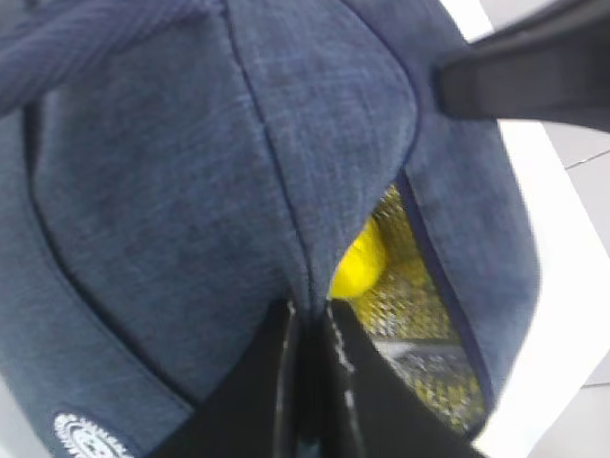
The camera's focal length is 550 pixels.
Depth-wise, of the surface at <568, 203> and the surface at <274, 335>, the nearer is the surface at <274, 335>.
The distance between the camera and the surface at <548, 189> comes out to 25.1in.
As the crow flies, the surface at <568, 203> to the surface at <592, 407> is 25.8in.
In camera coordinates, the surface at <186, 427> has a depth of 2.9in.
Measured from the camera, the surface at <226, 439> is 2.8in away.
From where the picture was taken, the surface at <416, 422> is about 3.0in away.
